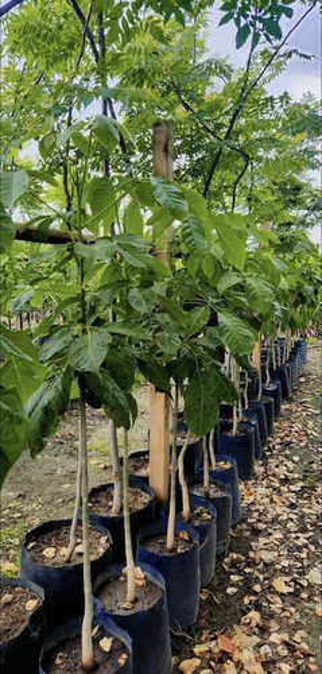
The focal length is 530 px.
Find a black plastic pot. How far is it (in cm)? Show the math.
Location: (61, 576)
Endpoints: (59, 626), (62, 519)
Size in the image = sqrt((62 - 59)^2 + (626 - 519)^2) = 107 px
Real size: about 37.8 cm
Distance from the camera = focal length * real size / size in the image = 530 * 37.8 / 107 = 187.2 cm
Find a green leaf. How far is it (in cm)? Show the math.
Location: (47, 410)
Endpoints: (31, 454), (63, 372)
Size in the image = sqrt((63 - 31)^2 + (454 - 372)^2) = 88 px
Real size: about 20.4 cm
Distance from the camera = focal length * real size / size in the image = 530 * 20.4 / 88 = 122.9 cm
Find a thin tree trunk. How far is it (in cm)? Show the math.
Location: (128, 527)
Endpoints: (123, 429), (131, 603)
Size in the image = sqrt((131 - 123)^2 + (603 - 429)^2) = 174 px
Real size: about 60.9 cm
Distance from the camera = focal length * real size / size in the image = 530 * 60.9 / 174 = 185.5 cm
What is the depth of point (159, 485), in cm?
255.2
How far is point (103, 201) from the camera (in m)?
1.371
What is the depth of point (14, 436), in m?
0.960
